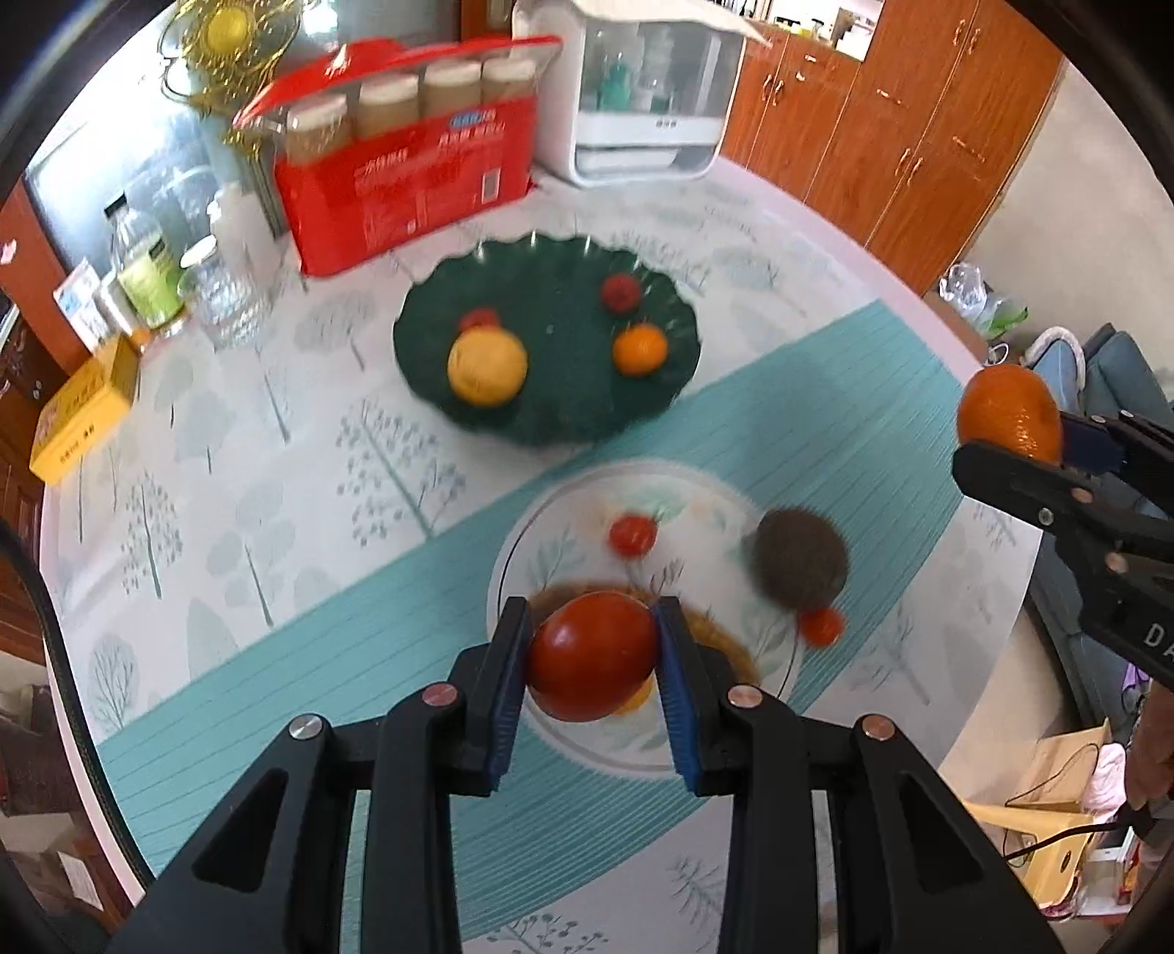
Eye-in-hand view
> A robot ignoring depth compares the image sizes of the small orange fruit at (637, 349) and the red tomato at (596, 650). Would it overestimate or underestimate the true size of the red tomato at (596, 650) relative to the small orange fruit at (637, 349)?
overestimate
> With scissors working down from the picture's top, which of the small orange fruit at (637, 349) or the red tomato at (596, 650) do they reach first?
the small orange fruit
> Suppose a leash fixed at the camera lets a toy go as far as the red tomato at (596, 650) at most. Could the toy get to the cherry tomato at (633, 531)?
no
